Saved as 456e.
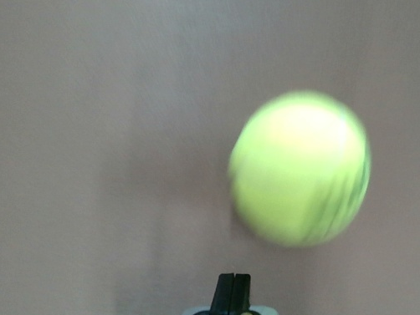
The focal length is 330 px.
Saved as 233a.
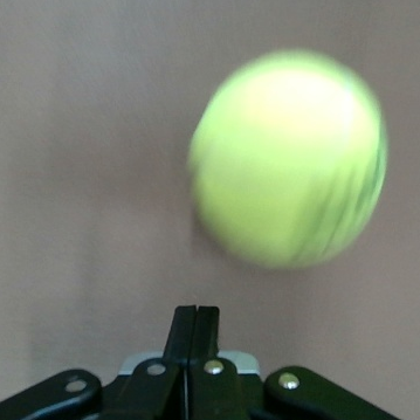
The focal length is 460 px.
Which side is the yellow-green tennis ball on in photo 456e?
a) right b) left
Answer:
a)
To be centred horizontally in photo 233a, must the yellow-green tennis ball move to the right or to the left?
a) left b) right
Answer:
a)
